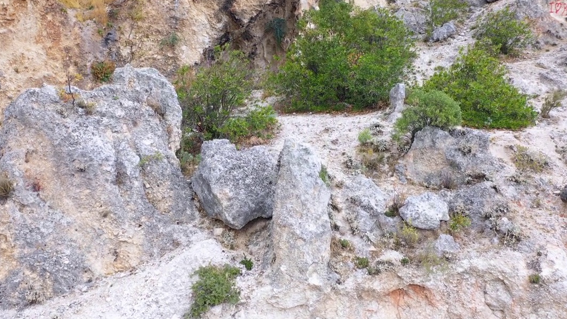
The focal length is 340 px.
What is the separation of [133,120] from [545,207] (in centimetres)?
903

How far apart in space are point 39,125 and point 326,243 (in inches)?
232

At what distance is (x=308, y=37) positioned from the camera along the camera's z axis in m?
13.5

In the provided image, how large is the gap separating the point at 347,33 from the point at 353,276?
10346 mm

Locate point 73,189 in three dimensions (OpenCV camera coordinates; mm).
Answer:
(-3899, 552, 6238)

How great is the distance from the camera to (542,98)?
1337 centimetres

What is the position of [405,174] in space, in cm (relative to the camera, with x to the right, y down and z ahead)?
(302, 38, 833)

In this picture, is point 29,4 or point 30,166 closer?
point 30,166

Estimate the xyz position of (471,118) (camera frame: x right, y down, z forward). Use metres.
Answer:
(6.02, -1.31, 10.80)

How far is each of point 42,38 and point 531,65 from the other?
21.0m

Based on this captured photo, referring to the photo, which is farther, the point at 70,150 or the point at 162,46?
the point at 162,46

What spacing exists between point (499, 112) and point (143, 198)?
10.6 meters

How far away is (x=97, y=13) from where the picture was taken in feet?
45.7

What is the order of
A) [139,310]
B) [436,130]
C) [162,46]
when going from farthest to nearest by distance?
1. [162,46]
2. [436,130]
3. [139,310]

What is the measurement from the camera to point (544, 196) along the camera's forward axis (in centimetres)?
735

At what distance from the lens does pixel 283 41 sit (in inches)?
754

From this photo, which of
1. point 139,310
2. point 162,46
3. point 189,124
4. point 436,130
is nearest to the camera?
point 139,310

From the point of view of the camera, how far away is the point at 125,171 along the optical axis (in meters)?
6.78

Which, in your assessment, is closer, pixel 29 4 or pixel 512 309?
pixel 512 309

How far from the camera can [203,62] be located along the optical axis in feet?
52.1

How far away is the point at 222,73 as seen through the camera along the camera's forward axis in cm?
1043

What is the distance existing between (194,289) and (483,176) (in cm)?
673

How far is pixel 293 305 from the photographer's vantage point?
231 inches
